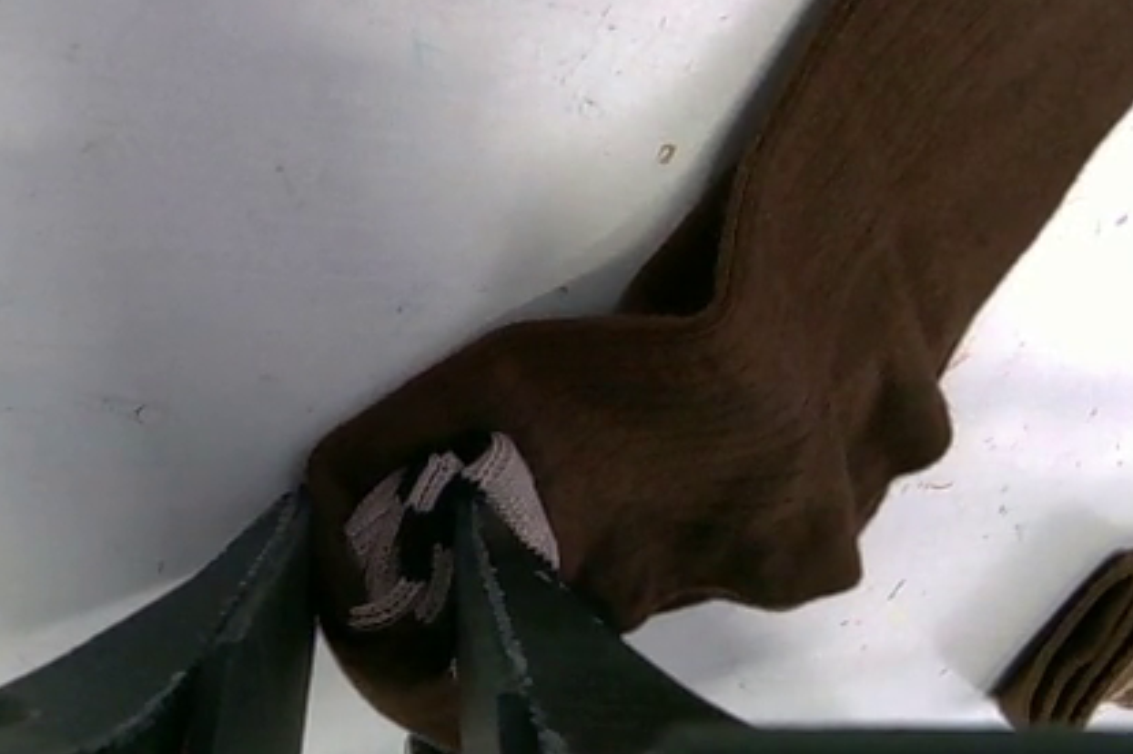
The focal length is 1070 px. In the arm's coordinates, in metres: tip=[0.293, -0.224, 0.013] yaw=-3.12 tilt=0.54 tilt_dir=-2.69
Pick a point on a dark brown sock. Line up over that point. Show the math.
Dark brown sock: at (716, 430)
Spot straight below the gripper: (381, 514)
Error right in the picture ≈ 0.059 m
Error up in the picture ≈ -0.005 m (measured parallel to the ground, though from here the point appears above the landing spot)
Picture right, in the arm's axes = (cos(yaw), sin(yaw)) = (cos(-3.12), sin(-3.12)) = (-1.000, -0.022)
Picture up, in the arm's axes = (-sin(yaw), cos(yaw)) = (0.022, -1.000)
Move = error right × picture right + error up × picture up = 0.059 × (-1.000, -0.022) + (-0.005) × (0.022, -1.000) = (-0.059, 0.004) m
Goal = tip + move = (0.293, -0.224) + (-0.059, 0.004) = (0.234, -0.220) m
Length of the move = √((-0.059)² + 0.004²) = 0.059 m
Already lined up (within 0.02 m)? 0.059 ≥ 0.02, so no
